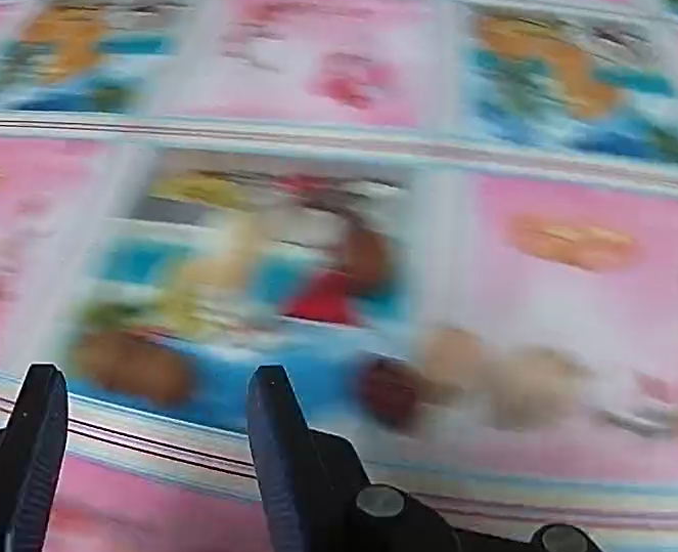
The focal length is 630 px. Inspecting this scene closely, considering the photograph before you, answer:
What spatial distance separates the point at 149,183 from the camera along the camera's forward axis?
0.266 metres

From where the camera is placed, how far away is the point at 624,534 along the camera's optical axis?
0.177 meters

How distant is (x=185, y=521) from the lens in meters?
0.181

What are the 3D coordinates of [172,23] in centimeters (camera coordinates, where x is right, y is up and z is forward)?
(-9.6, 15.3, 35.0)

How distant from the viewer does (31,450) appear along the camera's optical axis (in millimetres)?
83

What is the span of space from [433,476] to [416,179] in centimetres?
12.6

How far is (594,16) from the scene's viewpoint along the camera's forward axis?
34.6 centimetres

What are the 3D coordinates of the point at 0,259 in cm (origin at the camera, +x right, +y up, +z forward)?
(-14.4, 0.5, 24.2)

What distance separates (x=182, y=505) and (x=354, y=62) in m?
0.232

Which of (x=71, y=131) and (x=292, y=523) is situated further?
(x=71, y=131)

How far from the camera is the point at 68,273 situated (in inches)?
9.37

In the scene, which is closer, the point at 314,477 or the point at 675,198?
the point at 314,477

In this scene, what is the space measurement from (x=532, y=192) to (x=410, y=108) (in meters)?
0.073

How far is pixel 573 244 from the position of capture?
0.244 metres

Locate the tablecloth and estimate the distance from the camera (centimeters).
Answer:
[574, 59], 31.9 centimeters

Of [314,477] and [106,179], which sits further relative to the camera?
[106,179]

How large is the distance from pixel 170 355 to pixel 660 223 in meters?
0.210

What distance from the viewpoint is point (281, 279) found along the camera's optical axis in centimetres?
23.6
